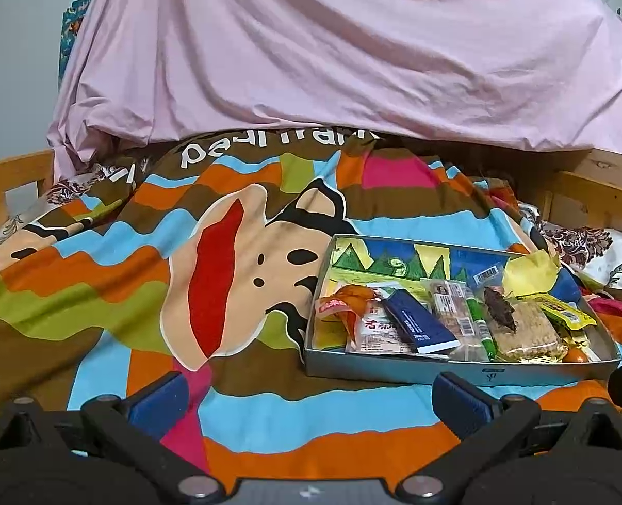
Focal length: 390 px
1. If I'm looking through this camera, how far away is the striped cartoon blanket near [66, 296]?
11.8in
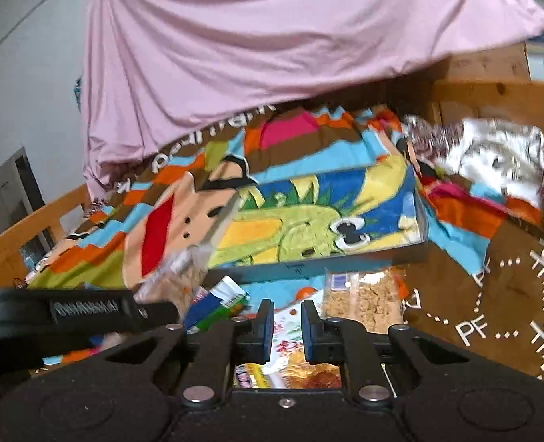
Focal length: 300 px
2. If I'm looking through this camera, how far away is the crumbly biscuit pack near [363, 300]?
10.6in
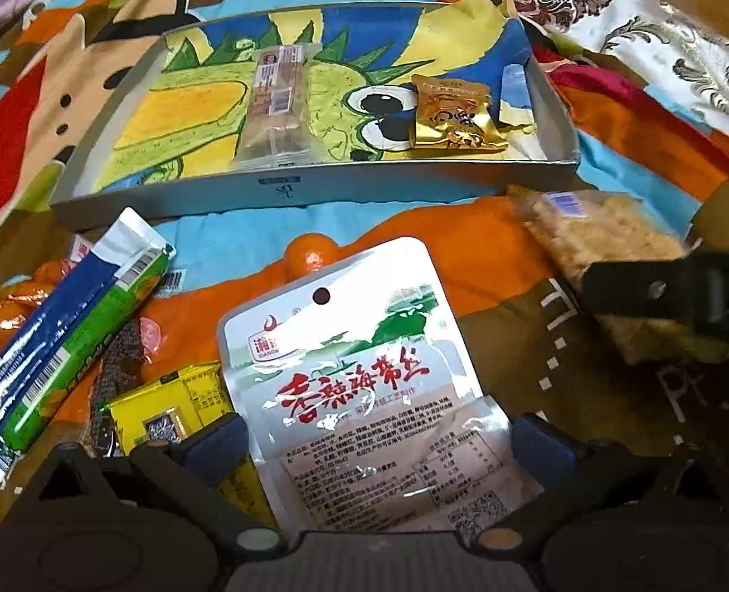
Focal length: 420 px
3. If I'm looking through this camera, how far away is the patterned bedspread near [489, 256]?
7.4in
